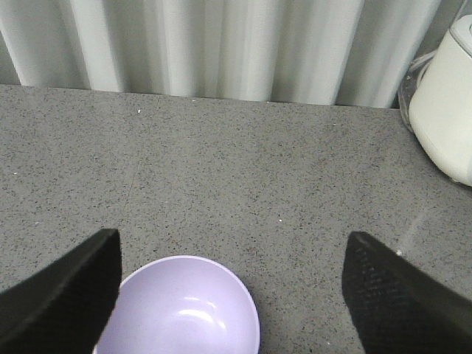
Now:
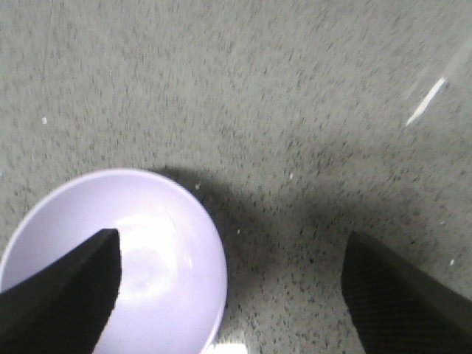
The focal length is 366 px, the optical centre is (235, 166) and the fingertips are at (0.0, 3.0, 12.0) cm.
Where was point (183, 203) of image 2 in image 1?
[226, 285]
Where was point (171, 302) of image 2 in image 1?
out of view
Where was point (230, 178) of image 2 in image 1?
[253, 282]
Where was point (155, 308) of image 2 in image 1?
out of view
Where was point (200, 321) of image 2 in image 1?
out of view
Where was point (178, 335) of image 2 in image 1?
out of view
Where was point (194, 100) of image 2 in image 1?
[230, 227]
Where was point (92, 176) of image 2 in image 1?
[161, 260]
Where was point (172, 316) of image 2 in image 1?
out of view
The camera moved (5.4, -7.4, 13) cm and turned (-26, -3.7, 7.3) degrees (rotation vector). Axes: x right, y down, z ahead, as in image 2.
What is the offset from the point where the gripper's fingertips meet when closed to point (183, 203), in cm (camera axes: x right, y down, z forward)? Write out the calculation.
Match in image 1: (226, 285)
Lens distortion: small
With the camera's turn undone = (226, 285) rotated by (26, 3.7, -7.3) degrees = (254, 114)
Disparity in y = 114 - 203 = -89 px
Pixels from centre = 114 - 166 = -52 px
Depth = (focal length · move down - pixels from centre · move ahead) / disparity = (366 · (-7.4) - (-52) · 13) / (-89) = (-2708.4 - (-676)) / (-89) = -2032.4 / (-89) = 22.8 cm
Right of the camera = (x - centre x) · depth / focal length = (183 - 235) · 22.8 / 366 = -3.2 cm
Down from the camera = (y - centre y) · depth / focal length = (203 - 166) · 22.8 / 366 = 2.3 cm
From the fingertips = (right, down, depth) - fingertips = (-3.2, 2.3, 22.8) - (0.0, 3.0, 12.0) = (-3.2, -0.7, 10.8) cm
Between the fingers? no
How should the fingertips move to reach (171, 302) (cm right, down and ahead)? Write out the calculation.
Match in image 1: out of view, so can't triangulate
Estimated depth ≈ 25.1 cm
Right of the camera = (x - centre x) · depth / focal length = (171 - 235) · 25.1 / 366 = -4.4 cm
Down from the camera = (y - centre y) · depth / focal length = (302 - 166) · 25.1 / 366 = 9.3 cm
From the fingertips = (right, down, depth) - fingertips = (-4.4, 9.3, 25.1) - (0.0, 3.0, 12.0) = (-4.4, 6.3, 13.1) cm
Between the fingers? no
